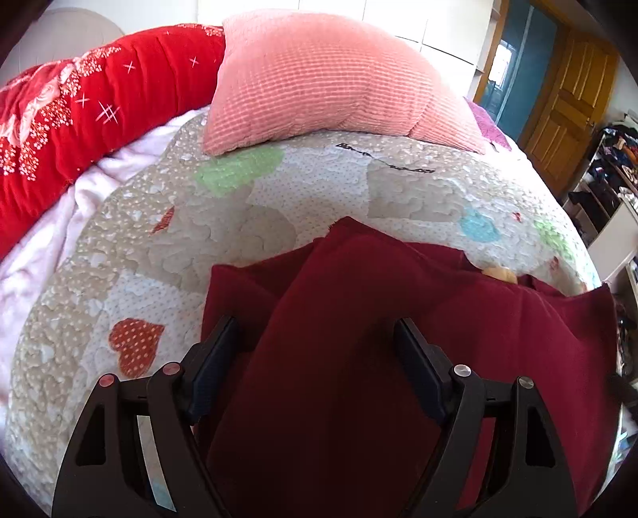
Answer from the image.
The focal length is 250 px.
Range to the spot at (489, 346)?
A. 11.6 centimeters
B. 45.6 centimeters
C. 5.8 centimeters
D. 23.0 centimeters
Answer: A. 11.6 centimeters
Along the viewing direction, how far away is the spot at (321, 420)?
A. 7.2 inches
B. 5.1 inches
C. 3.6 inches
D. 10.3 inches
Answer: C. 3.6 inches
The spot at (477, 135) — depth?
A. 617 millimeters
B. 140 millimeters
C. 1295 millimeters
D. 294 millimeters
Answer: D. 294 millimeters
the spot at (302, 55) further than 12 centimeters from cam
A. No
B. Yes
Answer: B. Yes
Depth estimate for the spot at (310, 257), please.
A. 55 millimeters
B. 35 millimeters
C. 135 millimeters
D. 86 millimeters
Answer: C. 135 millimeters
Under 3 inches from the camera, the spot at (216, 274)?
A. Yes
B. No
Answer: B. No
